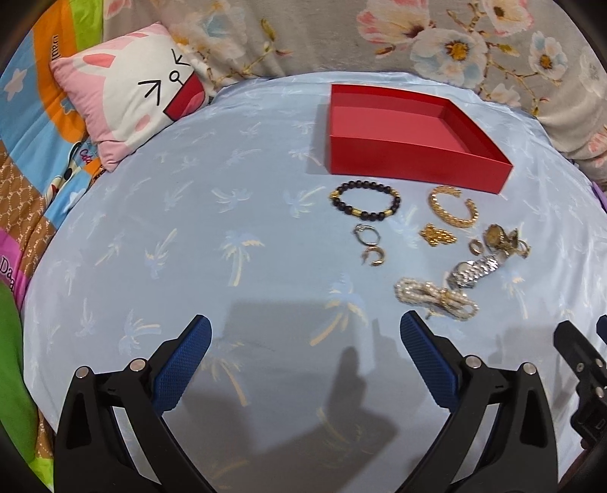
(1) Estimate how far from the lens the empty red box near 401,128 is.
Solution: Approximately 330 millimeters.
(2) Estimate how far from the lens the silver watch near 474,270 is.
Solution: Approximately 164 millimeters.
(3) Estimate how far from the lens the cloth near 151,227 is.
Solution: Approximately 226 millimeters.
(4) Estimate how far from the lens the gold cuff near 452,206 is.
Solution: Approximately 219 millimeters.
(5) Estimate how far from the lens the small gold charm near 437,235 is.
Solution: Approximately 194 millimeters.
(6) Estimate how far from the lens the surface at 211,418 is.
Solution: Approximately 116 millimeters.
